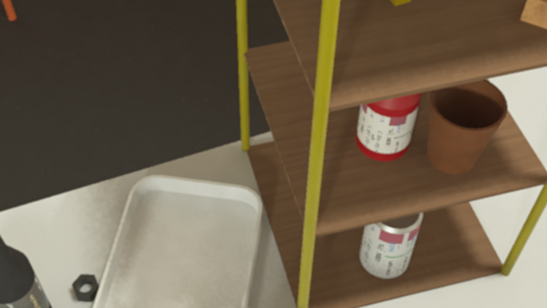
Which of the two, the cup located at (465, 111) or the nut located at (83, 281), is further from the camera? I think the nut.
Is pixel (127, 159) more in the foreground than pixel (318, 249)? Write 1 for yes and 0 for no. 0
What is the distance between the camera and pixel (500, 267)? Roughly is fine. Somewhere near 101 cm.
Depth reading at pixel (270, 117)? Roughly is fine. The depth is 89 cm.
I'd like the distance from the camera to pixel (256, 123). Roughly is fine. Pixel (256, 123) sits about 230 cm away.
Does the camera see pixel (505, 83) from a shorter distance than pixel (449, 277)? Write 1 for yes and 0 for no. 0
